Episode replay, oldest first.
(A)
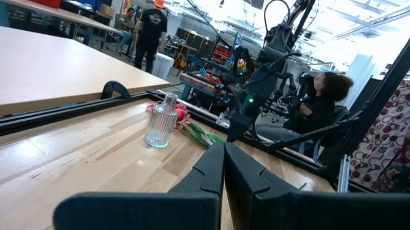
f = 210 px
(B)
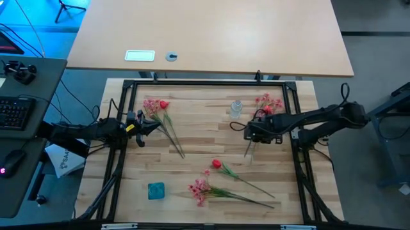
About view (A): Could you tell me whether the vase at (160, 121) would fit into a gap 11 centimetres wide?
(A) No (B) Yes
(B)

